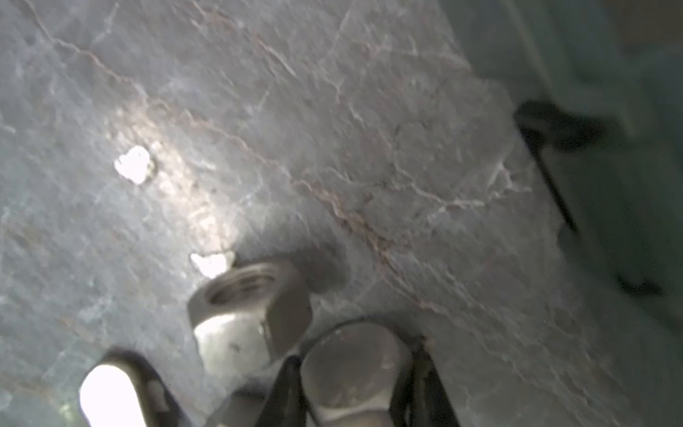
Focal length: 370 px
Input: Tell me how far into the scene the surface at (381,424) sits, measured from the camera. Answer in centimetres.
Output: The camera is 8.4 cm from the surface at (381,424).
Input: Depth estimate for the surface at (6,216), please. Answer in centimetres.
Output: Maybe 9.6 cm.
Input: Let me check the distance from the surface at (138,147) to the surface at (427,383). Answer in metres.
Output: The distance is about 0.083 m.
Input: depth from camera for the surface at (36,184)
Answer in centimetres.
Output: The camera is 9.3 cm from the surface at (36,184).
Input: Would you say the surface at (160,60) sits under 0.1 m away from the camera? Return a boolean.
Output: True
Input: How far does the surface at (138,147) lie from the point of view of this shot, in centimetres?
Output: Around 9.0 cm.
